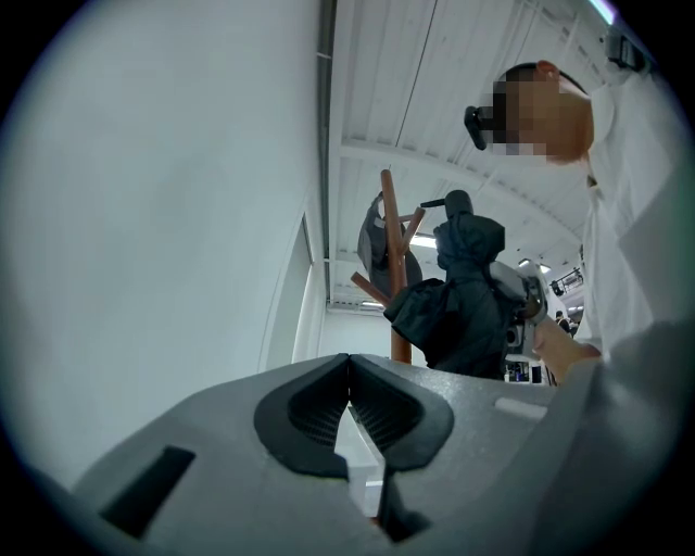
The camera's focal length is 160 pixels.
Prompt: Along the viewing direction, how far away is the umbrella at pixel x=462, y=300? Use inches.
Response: Looks like 5.8 in.

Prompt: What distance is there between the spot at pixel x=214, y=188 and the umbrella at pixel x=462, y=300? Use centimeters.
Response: I get 51.0 cm.

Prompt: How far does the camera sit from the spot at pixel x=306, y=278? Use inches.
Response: 96.0 in from the camera.

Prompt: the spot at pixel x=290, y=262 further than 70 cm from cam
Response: yes

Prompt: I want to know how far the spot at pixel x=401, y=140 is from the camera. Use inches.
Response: Its depth is about 46.2 in.

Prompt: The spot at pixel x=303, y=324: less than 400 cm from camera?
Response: yes

